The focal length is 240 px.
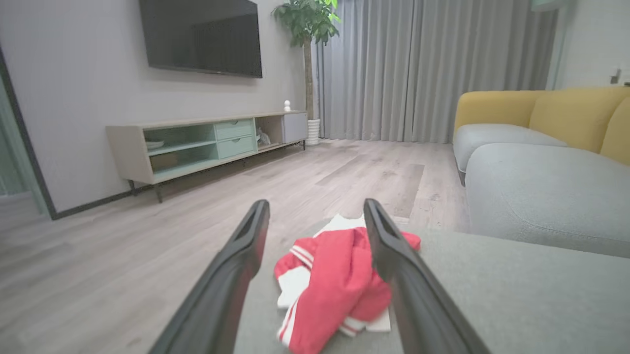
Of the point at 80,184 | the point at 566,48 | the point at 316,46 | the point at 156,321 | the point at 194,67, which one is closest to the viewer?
the point at 156,321

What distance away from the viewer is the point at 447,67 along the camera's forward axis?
3.041 metres

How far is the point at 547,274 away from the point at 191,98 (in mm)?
2370

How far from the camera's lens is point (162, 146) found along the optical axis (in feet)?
5.793

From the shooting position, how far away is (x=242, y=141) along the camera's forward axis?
6.998 feet

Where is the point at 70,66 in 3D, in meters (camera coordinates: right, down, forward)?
(-1.432, -0.711, 1.322)

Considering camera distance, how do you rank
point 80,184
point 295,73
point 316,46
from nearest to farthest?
1. point 80,184
2. point 295,73
3. point 316,46

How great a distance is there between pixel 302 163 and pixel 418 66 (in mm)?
2175

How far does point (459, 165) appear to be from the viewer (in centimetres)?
172.3

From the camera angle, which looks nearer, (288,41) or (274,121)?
(274,121)

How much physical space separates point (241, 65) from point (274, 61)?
0.695 m

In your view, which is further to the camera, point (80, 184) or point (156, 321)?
point (80, 184)

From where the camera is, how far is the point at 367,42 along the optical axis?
11.049 feet

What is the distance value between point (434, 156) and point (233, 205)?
2.153 metres

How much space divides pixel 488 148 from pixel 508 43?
8.153ft

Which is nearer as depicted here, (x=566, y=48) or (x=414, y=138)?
(x=566, y=48)

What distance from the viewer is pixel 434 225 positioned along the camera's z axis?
117.8 cm

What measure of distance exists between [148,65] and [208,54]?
52.0 centimetres

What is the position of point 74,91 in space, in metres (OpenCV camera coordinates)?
(-1.437, -0.575, 1.361)

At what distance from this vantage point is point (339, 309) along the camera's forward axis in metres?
0.229

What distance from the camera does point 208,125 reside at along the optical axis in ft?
6.125

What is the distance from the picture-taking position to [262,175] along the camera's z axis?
2.125 m

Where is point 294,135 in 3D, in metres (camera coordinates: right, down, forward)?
(-0.242, -0.605, 2.805)
